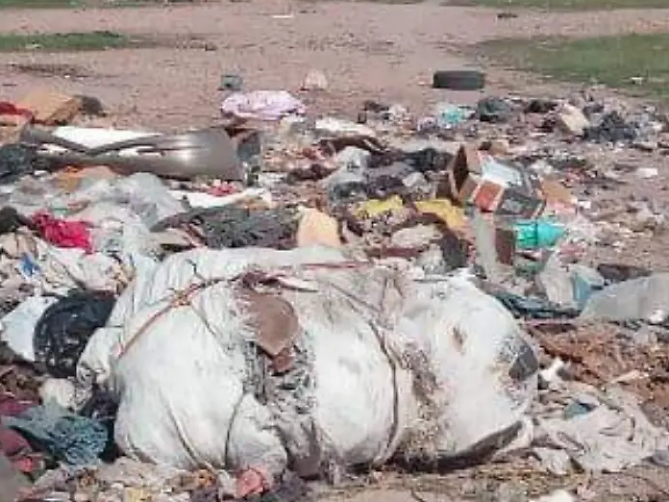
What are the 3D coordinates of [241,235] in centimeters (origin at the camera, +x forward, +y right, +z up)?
(737, -50, 9)

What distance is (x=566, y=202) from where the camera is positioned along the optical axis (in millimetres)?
8884

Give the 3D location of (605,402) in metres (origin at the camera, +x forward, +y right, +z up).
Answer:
(5.26, 1.02, -0.58)

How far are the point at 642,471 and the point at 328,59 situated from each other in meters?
14.0

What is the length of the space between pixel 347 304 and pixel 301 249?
538mm

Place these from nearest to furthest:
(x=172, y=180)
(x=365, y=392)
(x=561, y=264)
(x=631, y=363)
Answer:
1. (x=365, y=392)
2. (x=631, y=363)
3. (x=561, y=264)
4. (x=172, y=180)

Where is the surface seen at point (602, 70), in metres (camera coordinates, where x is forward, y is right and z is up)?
(17.08, 3.28, 2.21)

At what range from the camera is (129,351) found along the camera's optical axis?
4588 mm

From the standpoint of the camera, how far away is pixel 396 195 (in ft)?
29.2

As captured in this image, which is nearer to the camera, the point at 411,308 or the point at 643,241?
the point at 411,308

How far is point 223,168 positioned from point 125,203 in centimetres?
127

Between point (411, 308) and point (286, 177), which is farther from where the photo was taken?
point (286, 177)

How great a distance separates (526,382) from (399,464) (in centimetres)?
53

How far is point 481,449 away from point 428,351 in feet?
1.28

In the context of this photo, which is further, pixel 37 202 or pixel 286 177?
pixel 286 177

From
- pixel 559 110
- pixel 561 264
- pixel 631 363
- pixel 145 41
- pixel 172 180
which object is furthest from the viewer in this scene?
pixel 145 41

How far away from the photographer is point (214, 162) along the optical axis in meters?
9.13

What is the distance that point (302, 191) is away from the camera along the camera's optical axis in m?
9.38

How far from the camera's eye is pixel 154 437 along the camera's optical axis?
14.6 feet

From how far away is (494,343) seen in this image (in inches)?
186

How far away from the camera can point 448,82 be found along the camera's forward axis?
1536 cm

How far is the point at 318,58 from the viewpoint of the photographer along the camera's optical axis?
1853 cm

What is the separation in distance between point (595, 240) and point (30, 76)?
9.12 metres
